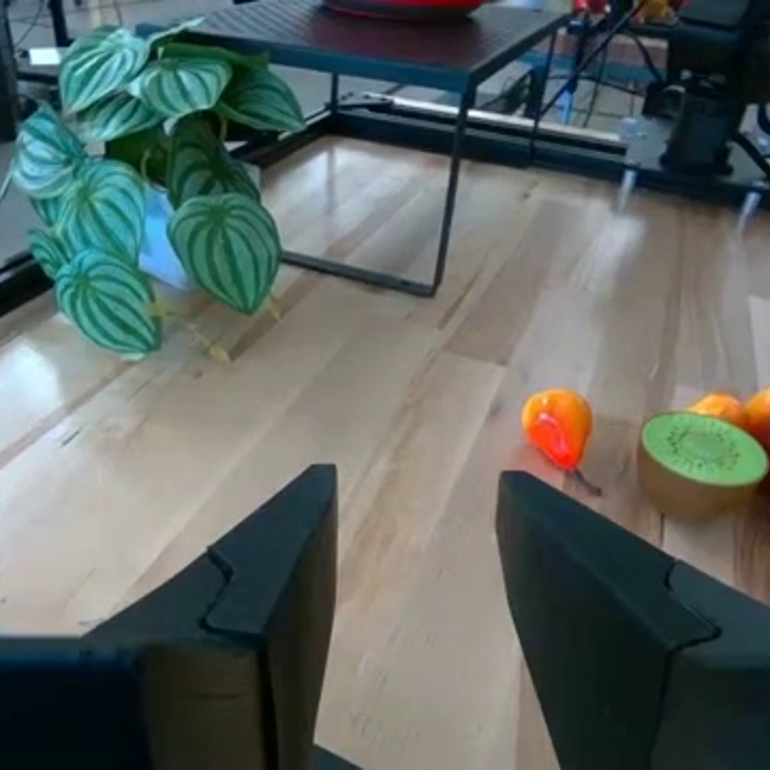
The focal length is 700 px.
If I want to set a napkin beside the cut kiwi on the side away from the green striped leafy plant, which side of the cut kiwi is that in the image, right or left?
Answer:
right
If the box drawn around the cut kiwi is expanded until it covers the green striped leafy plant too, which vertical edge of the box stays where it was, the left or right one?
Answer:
right
